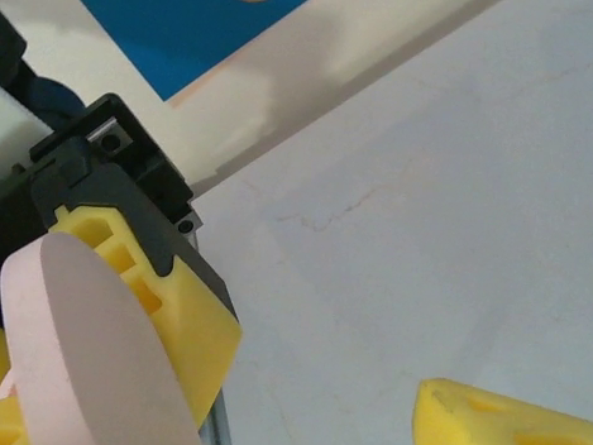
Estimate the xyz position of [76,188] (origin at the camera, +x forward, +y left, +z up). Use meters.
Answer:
(0.133, 0.061, 0.009)

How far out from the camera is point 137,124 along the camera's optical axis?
6.22 inches

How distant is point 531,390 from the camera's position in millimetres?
350

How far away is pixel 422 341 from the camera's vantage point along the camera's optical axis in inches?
16.18

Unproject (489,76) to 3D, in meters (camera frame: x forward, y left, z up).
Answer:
(0.585, -0.221, 0.167)

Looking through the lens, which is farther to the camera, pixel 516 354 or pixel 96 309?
pixel 516 354

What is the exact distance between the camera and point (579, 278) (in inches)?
15.14

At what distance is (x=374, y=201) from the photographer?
544 mm

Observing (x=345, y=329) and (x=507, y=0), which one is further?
(x=507, y=0)

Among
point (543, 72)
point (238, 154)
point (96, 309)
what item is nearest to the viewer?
point (96, 309)

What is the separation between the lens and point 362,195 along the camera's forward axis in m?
0.560

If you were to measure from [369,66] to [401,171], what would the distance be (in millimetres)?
258

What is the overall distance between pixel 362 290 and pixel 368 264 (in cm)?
3.0

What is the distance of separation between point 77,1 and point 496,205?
52.9 centimetres

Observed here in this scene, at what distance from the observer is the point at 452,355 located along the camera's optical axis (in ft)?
1.286

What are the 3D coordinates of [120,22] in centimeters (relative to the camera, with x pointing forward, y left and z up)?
(61.2, 22.3, 25.4)

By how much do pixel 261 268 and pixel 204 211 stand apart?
0.581 feet

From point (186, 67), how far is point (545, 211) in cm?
47.5

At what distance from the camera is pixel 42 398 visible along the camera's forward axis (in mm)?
62

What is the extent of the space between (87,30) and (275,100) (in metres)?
0.271

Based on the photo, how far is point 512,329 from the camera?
38.3cm

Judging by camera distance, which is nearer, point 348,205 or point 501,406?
point 501,406

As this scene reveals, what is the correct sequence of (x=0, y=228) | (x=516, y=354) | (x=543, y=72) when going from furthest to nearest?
(x=543, y=72) → (x=516, y=354) → (x=0, y=228)
